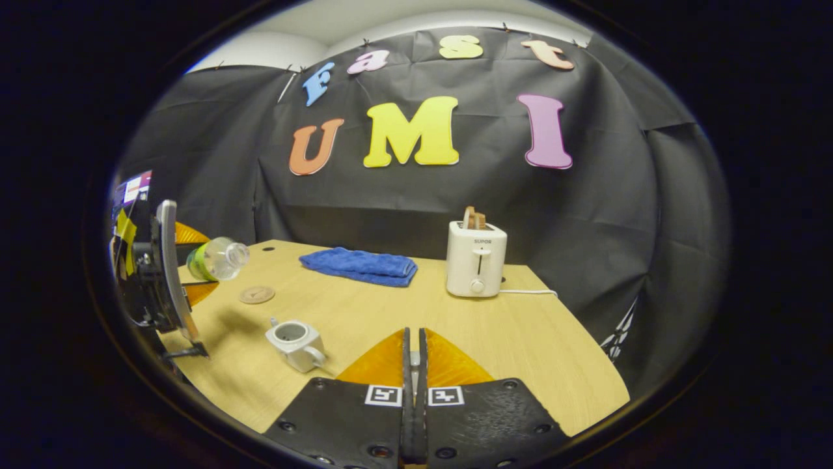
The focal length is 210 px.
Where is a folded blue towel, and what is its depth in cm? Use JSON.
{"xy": [358, 266], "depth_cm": 54.9}
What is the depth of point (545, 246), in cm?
55.8
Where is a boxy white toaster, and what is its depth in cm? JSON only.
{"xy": [474, 260], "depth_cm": 40.8}
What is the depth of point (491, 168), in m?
0.551
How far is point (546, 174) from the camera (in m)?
0.488
